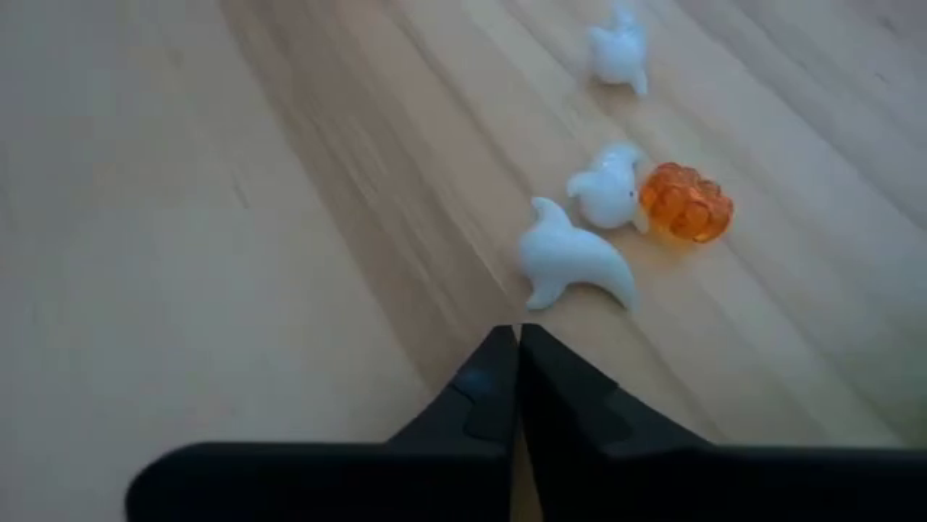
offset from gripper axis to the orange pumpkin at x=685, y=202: 2 in right and 1 in up
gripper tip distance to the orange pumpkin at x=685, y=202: 2 in
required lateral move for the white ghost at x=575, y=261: right
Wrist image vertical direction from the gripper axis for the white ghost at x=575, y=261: up
